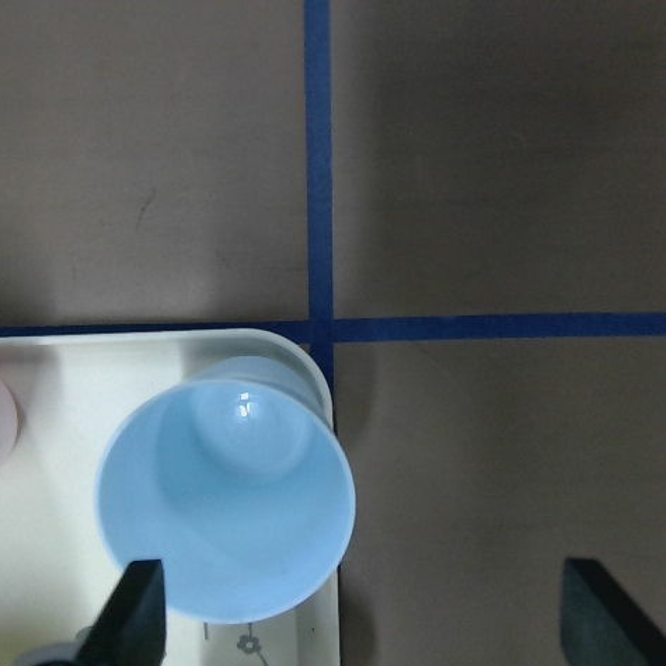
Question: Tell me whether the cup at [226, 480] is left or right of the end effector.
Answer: Left.

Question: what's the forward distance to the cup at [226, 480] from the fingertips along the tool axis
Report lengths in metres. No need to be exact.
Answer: 0.11 meters.

